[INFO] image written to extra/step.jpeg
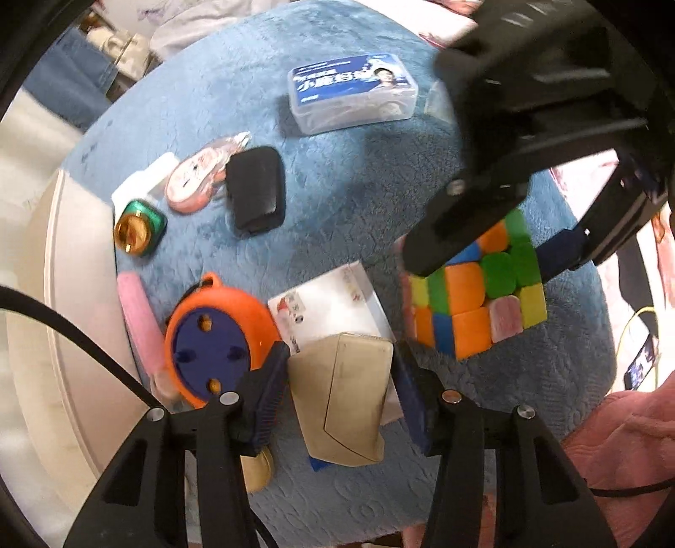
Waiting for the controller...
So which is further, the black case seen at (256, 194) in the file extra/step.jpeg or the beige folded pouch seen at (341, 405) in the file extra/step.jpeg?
black case
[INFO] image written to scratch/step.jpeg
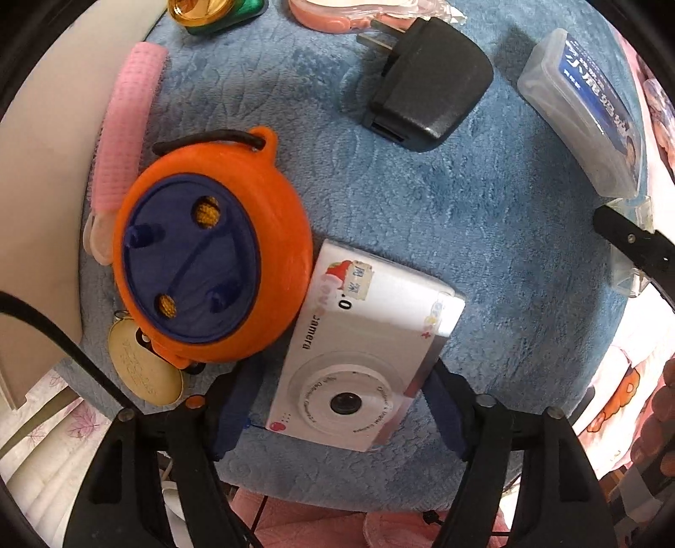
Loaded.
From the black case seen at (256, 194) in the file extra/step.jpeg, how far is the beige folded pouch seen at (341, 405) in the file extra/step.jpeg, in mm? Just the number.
124
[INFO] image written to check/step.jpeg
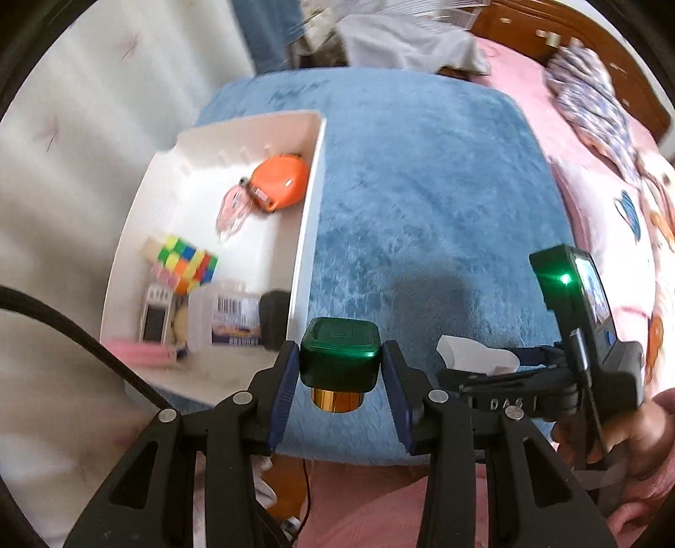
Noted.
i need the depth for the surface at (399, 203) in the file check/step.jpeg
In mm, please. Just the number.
303
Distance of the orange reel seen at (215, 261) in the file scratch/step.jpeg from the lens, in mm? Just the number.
75
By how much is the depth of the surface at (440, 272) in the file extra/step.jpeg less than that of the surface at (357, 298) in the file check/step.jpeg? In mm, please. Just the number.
182
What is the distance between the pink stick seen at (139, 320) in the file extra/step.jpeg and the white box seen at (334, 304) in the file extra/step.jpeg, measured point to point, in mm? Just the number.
142
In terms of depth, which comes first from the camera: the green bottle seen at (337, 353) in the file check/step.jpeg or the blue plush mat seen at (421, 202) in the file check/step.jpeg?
green bottle
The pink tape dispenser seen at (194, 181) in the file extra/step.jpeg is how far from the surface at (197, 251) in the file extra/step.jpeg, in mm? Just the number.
53
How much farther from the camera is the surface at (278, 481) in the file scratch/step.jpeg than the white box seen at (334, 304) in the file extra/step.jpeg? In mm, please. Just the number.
26
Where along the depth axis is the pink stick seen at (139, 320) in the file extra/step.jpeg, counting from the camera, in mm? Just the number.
146
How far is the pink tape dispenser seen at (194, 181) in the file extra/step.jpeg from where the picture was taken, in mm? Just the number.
160
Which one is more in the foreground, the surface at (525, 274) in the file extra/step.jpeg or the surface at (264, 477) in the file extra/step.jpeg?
surface at (525, 274) in the file extra/step.jpeg
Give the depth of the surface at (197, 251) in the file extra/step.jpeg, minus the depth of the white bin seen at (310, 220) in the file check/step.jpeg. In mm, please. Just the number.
-65
